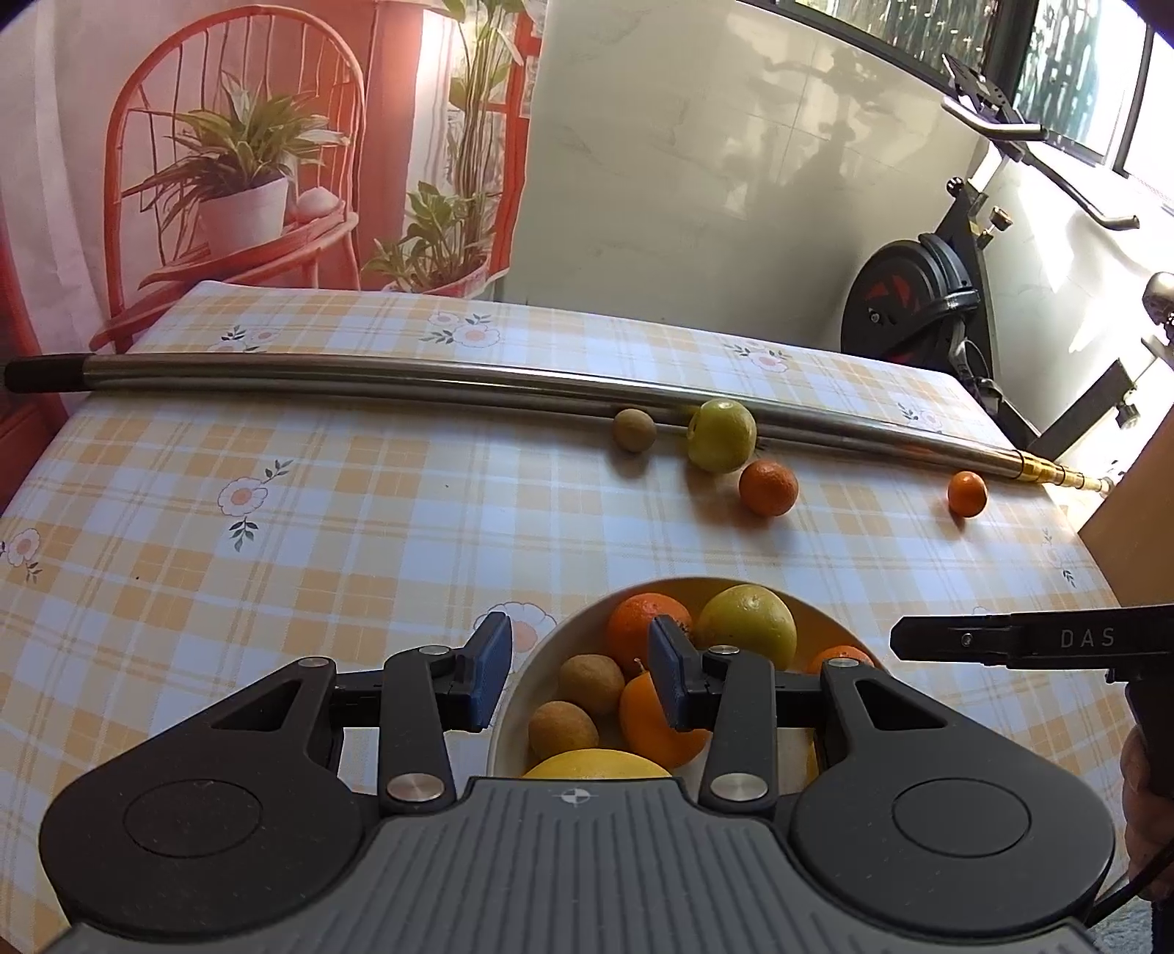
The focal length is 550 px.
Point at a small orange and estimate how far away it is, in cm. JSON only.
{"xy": [768, 488], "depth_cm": 31.5}
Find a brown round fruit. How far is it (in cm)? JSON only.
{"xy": [560, 726], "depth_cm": 19.0}
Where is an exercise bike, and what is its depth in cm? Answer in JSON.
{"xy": [919, 299], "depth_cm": 105.6}
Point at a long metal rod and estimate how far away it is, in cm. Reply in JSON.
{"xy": [328, 376], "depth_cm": 33.0}
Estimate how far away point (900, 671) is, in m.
0.26
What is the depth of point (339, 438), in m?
0.32
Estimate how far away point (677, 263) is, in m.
1.38
